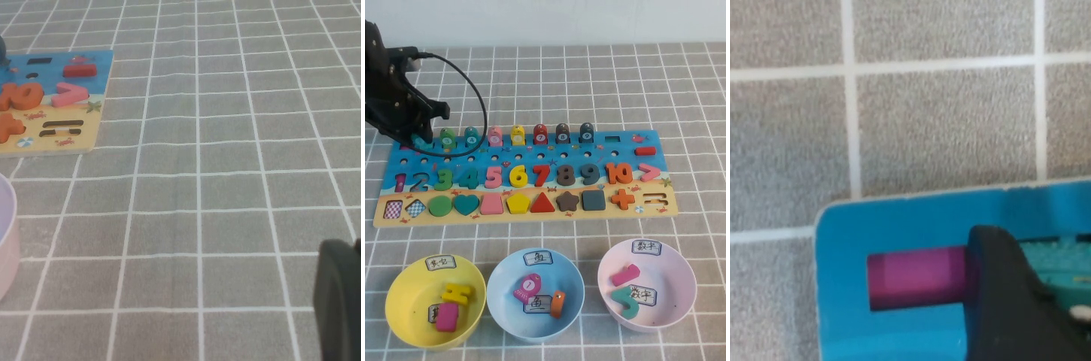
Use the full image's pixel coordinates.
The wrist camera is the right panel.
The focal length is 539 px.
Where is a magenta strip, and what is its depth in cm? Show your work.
Position in the image: (918, 277)
Endpoints: (915, 250), (921, 306)
Apparent size = √((921 − 915)² + (306 − 250)²) = 56 px
Physical size ≈ 1.4 cm
Depth = focal length × physical size ÷ apparent size = 539 × 1.4 ÷ 56 = 13.5 cm
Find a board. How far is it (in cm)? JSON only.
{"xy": [844, 291], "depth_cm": 12.7}
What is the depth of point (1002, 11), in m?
0.13
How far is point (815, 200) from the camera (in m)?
0.13
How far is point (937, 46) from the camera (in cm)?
13.0
